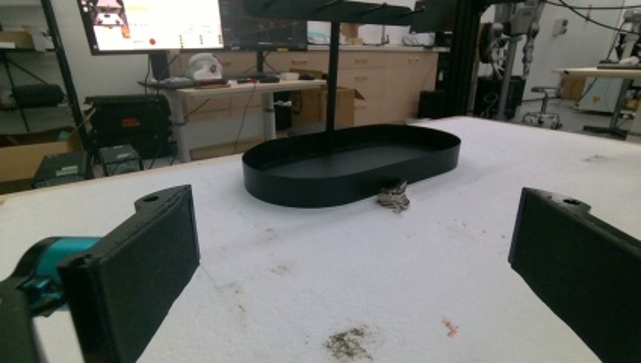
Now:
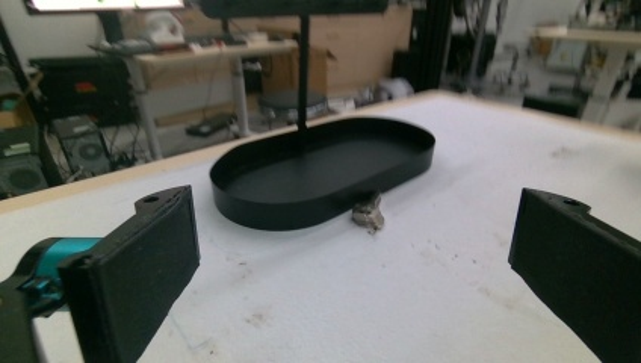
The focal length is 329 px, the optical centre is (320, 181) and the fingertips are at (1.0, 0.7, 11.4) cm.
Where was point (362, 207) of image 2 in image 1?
[387, 190]
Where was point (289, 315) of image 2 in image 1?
[313, 268]
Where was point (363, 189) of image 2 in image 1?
[389, 177]
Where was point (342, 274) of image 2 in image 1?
[367, 241]
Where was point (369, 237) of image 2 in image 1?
[394, 215]
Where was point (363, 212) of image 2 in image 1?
[388, 193]
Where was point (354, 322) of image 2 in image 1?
[378, 276]
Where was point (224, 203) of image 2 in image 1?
[254, 182]
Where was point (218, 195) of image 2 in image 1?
[249, 176]
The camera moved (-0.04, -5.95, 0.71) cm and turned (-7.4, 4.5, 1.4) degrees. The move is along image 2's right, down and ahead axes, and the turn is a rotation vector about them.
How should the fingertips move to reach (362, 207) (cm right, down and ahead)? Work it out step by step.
Match in image 1: (387, 190)
Lens distortion: small
With the camera's turn undone = (387, 190) rotated by (7.4, -4.5, -1.4) degrees = (360, 146)
Disparity in y = 146 − 207 = -61 px
Pixels from centre = 146 − 181 = -35 px
Depth = (focal length × move down − pixels from centre × move ahead) / disparity = (329 × (-5.95) − (-35) × 0.71) / (-61) = (-1957.55 − (-24.85)) / (-61) = -1932.7 / (-61) = 31.7 cm
Right of the camera = (x − centre x) × depth / focal length = (362 − 320) × 31.7 / 329 = 4.0 cm
Down from the camera = (y − centre y) × depth / focal length = (207 − 181) × 31.7 / 329 = 2.5 cm
From the fingertips = (right, down, depth) − fingertips = (4.0, 2.5, 31.7) − (1.0, 0.7, 11.4) = (3.0, 1.8, 20.3) cm
Is that point where the fingertips would close? no
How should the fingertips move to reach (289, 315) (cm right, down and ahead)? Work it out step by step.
Match in image 1: (313, 268)
Lens distortion: small
With the camera's turn undone = (313, 268) rotated by (7.4, -4.5, -1.4) degrees = (289, 225)
Disparity in y = 225 − 315 = -90 px
Pixels from centre = 225 − 181 = 44 px
Depth = (focal length × move down − pixels from centre × move ahead) / disparity = (329 × (-5.95) − 44 × 0.71) / (-90) = (-1957.55 − 31.24) / (-90) = -1988.79 / (-90) = 22.1 cm
Right of the camera = (x − centre x) × depth / focal length = (289 − 320) × 22.1 / 329 = -2.1 cm
Down from the camera = (y − centre y) × depth / focal length = (315 − 181) × 22.1 / 329 = 9.0 cm
From the fingertips = (right, down, depth) − fingertips = (-2.1, 9.0, 22.1) − (1.0, 0.7, 11.4) = (-3.1, 8.3, 10.7) cm
Is that point where the fingertips would close? no
